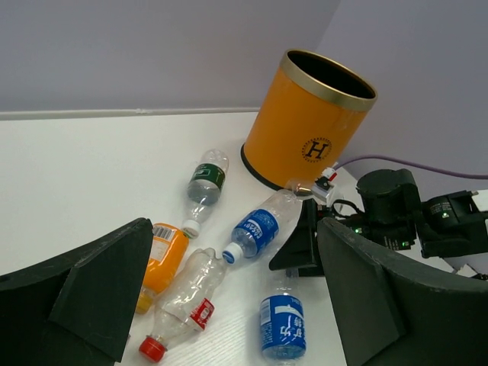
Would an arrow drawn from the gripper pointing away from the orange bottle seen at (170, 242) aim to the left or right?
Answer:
right
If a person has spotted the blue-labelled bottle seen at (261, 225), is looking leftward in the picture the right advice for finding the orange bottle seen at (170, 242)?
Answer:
yes
